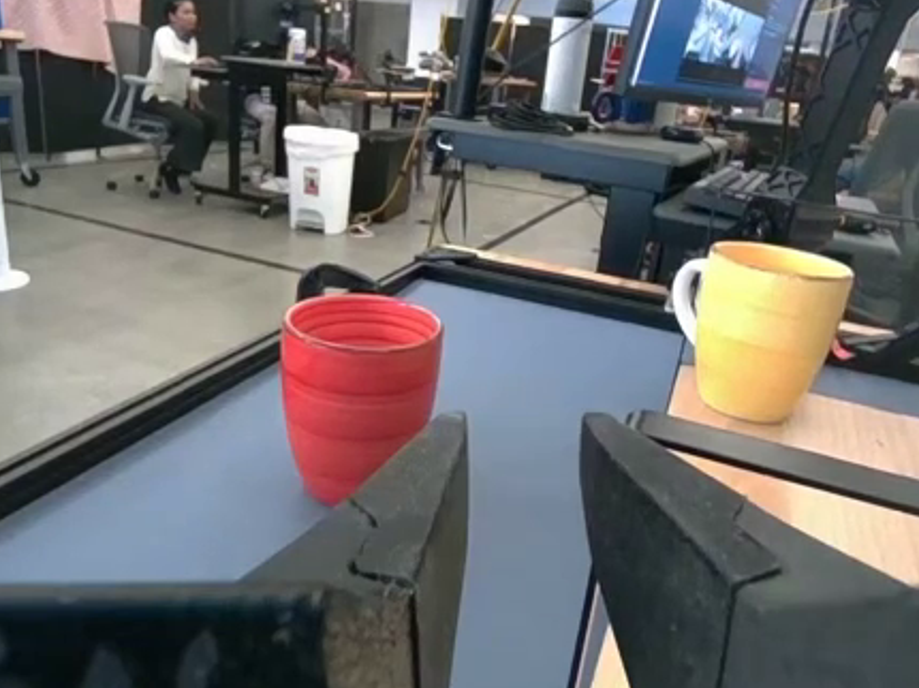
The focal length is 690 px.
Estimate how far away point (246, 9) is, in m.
3.518
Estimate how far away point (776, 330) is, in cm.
42.3
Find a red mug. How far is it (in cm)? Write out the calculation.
Pixel: (336, 398)
Edge pixels: (283, 384), (437, 384)
Span in the image = 437 − 283 = 154 px
True span ≈ 8.3 cm
Depth = focal length × true span / span in the image = 690 × 8.3 / 154 = 37.2 cm
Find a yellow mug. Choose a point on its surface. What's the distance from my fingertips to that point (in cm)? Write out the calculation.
Where the fingertips would meet: at (527, 441), depth ≈ 11.0 cm
Yellow mug: at (764, 315), depth ≈ 42.3 cm
Ahead = object depth − fingertip depth = 42.3 − 11.0 = 31.3 cm
Right of the fingertips ≈ 17.4 cm
Down from the fingertips ≈ -2.2 cm
Distance = √(ahead² + right² + down²) = √(31.3² + 17.4² + (-2.2)²) = 35.9 cm
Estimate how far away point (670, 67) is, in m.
1.003
